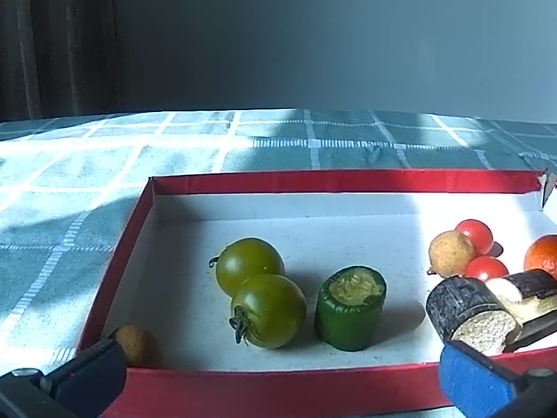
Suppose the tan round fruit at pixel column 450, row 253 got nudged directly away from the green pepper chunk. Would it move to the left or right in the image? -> right
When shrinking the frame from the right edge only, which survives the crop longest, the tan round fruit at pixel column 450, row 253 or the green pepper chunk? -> the green pepper chunk
